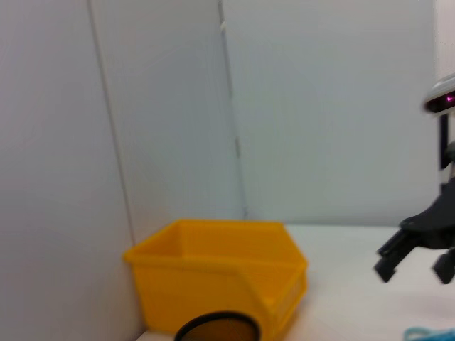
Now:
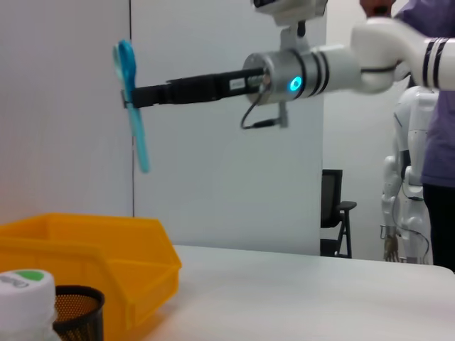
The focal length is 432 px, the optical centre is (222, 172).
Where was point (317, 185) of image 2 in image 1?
[435, 156]
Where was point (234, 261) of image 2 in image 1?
[352, 243]
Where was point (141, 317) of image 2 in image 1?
[282, 322]
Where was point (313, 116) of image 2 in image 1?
[426, 84]
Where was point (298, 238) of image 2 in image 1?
[417, 212]
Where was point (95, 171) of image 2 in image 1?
[208, 168]
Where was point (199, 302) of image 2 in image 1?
[327, 295]
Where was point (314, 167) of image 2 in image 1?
[430, 137]
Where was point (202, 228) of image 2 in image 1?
[313, 207]
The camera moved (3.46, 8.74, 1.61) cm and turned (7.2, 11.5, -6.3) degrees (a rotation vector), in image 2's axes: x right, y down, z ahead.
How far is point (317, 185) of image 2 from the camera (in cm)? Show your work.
Match in image 1: (435, 156)
Lens distortion: small
Without the rotation = (435, 156) rotated by (-7.2, -11.5, 6.3) degrees = (334, 227)
Shift in y = 227 - 185 = 42 px
Pixels from centre = 227 - 172 = 55 px
Depth = (focal length × move down - pixels from centre × move ahead) / shift = (432 × 8.74 - 55 × 1.61) / 42 = (3775.68 - 88.55) / 42 = 3687.13 / 42 = 87.8 cm
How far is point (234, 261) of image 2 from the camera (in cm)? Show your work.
Match in image 1: (352, 243)
Lens distortion: small
Without the rotation = (352, 243) rotated by (-7.2, -11.5, 6.3) degrees = (253, 306)
Shift in y = 306 - 261 = 45 px
Pixels from centre = 306 - 172 = 134 px
Depth = (focal length × move down - pixels from centre × move ahead) / shift = (432 × 8.74 - 134 × 1.61) / 45 = (3775.68 - 215.74) / 45 = 3559.94 / 45 = 79.1 cm
